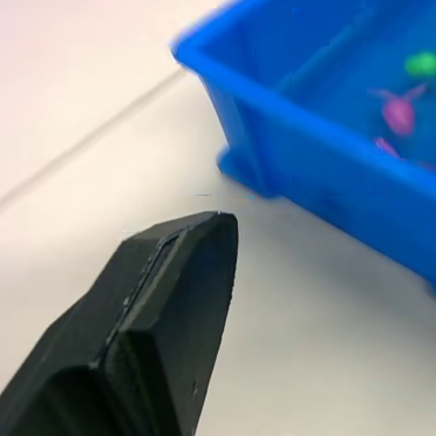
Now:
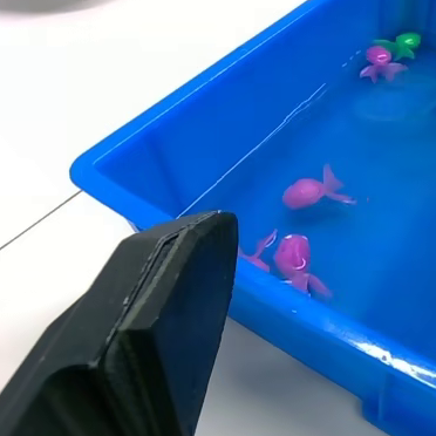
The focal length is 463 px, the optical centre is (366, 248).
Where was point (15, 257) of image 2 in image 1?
[88, 159]
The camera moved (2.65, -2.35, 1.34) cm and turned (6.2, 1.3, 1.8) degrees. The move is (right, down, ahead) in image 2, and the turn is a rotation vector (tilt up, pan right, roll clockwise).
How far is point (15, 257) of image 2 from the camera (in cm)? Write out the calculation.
Same point in image 1: (88, 159)
Lens distortion: too large to triangulate
Depth by eye: about 25.6 cm
